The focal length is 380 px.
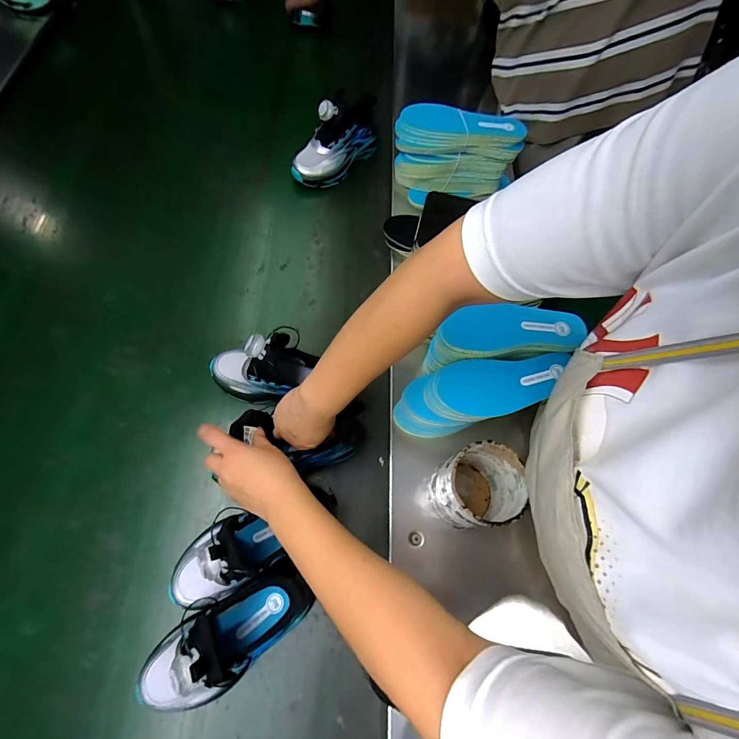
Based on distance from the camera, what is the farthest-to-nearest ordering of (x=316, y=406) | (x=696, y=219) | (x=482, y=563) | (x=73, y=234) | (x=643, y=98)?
(x=643, y=98), (x=73, y=234), (x=482, y=563), (x=316, y=406), (x=696, y=219)

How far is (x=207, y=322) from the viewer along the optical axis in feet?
1.916

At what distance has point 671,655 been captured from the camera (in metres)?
0.172

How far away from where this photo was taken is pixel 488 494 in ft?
1.584

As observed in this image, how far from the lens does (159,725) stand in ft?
1.294

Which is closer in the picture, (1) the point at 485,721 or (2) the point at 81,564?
(1) the point at 485,721

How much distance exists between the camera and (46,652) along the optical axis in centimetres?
40.9

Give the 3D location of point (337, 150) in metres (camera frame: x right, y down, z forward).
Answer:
(-0.059, -0.402, 0.685)

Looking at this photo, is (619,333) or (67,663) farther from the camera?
(67,663)

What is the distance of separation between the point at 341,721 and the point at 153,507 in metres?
0.326

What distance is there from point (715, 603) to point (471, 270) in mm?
208

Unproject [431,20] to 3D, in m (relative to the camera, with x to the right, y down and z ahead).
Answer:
(0.173, -0.981, 1.053)

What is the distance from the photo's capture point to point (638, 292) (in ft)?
0.724

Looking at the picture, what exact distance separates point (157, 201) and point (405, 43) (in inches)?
38.85

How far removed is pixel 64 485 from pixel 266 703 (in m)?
0.355

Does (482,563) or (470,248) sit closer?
(470,248)

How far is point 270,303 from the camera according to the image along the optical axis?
607 mm

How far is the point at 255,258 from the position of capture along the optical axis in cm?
64.3

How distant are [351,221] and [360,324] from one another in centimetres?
43.9

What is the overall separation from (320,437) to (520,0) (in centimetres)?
80.0

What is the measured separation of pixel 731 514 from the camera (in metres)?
0.147

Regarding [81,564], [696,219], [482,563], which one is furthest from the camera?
[482,563]

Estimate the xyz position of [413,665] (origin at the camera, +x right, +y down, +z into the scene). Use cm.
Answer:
(2.7, 18.2, 23.2)
